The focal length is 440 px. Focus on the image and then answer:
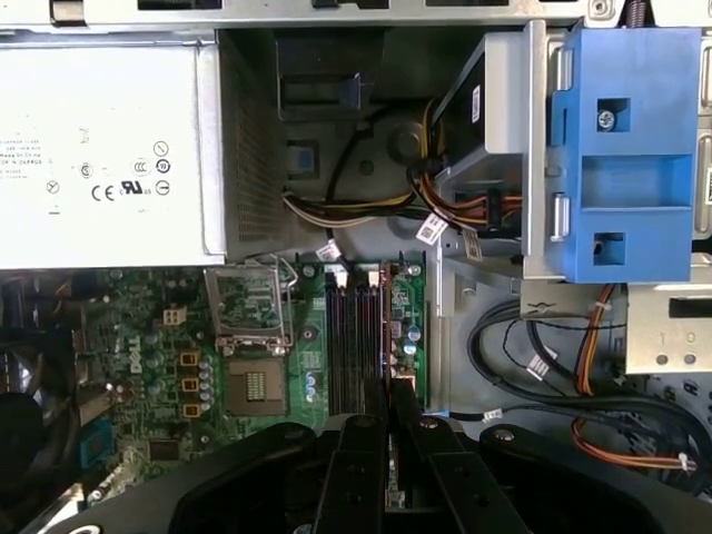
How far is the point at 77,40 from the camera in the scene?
148 mm

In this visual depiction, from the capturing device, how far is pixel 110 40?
0.487 ft

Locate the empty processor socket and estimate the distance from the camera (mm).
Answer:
(250,378), 305 mm

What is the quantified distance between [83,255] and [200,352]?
160 millimetres

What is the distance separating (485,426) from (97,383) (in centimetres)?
27.7

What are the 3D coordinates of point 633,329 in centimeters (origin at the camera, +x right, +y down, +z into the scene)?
(9.9, 2.1, 15.5)

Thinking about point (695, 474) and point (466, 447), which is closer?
point (466, 447)

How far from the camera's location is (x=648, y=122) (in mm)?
140

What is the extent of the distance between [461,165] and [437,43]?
0.050m

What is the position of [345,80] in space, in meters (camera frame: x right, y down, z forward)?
(-0.004, -0.068, 0.154)

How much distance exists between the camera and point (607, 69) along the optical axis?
13.9 cm

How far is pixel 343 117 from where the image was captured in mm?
156

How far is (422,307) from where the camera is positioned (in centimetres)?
30.2

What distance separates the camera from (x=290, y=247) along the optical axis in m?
0.307

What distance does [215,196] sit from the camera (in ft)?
0.506

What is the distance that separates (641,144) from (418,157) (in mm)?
173

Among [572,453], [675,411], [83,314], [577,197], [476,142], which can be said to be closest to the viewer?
[572,453]

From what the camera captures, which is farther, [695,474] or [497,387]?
[497,387]
